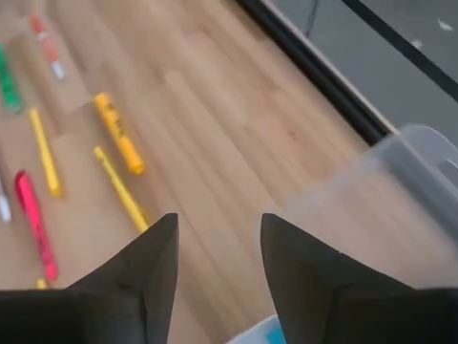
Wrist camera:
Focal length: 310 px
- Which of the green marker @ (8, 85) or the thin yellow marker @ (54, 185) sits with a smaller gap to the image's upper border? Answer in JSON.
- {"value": "the green marker"}
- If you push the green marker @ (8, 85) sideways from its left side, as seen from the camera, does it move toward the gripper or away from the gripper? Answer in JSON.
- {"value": "toward the gripper"}
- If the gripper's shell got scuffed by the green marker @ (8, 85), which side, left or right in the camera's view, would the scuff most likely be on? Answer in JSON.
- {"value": "left"}
